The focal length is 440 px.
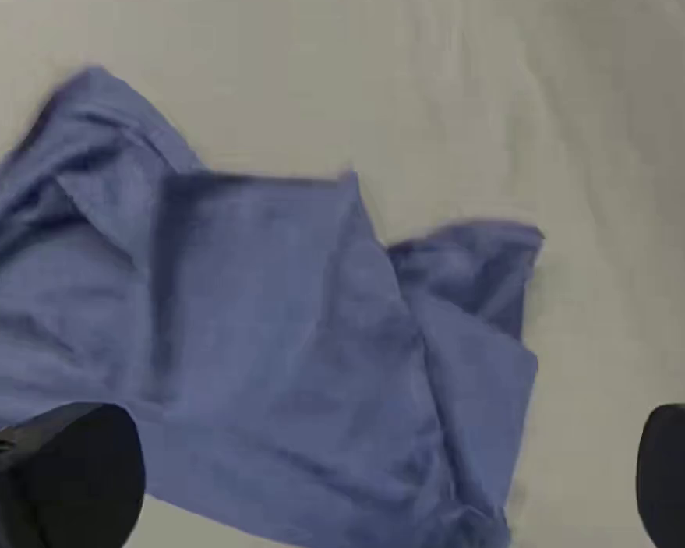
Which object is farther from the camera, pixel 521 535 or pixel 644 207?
pixel 644 207

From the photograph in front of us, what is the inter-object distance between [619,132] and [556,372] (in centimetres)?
22.1

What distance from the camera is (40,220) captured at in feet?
1.17

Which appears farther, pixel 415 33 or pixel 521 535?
pixel 415 33

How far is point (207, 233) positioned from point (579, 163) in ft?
0.96

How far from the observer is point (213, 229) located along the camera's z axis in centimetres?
32.0

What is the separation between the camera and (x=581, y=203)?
292 mm

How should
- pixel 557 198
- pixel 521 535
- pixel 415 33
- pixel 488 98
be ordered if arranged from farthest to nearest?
pixel 415 33 → pixel 488 98 → pixel 557 198 → pixel 521 535

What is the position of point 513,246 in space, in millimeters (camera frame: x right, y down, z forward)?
(113, -16, 280)

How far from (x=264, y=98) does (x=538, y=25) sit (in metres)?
0.31

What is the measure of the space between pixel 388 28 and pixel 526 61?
0.16m

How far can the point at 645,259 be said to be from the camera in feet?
0.86

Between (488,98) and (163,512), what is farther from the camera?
(488,98)

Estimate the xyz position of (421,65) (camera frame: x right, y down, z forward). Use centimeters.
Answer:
(7.5, -20.2, 39.3)

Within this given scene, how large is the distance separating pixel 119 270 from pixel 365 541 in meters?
0.26

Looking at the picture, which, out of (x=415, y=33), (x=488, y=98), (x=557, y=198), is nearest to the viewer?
(x=557, y=198)

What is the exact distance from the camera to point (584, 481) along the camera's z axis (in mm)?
211

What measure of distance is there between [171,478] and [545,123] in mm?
385

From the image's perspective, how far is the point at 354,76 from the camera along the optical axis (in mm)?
400

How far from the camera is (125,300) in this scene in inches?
12.06

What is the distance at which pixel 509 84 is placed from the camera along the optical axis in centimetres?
36.2

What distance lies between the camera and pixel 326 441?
0.811 ft

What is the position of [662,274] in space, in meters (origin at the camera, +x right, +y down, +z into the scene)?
(0.218, 0.008, 0.253)
